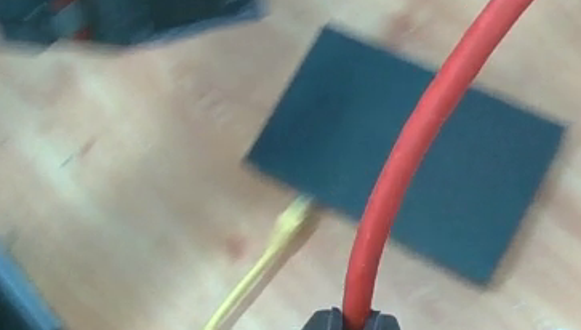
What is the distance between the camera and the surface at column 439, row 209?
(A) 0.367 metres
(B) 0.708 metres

(A)

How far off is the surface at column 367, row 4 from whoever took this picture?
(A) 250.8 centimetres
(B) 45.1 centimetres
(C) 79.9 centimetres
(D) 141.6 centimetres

(B)

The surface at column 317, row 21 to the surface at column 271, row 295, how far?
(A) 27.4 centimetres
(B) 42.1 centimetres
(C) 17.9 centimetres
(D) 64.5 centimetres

(C)

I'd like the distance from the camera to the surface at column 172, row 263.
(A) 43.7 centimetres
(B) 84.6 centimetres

(A)

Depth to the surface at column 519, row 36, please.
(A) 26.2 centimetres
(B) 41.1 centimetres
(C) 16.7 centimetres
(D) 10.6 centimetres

(B)

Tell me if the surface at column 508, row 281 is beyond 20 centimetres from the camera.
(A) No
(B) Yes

(B)

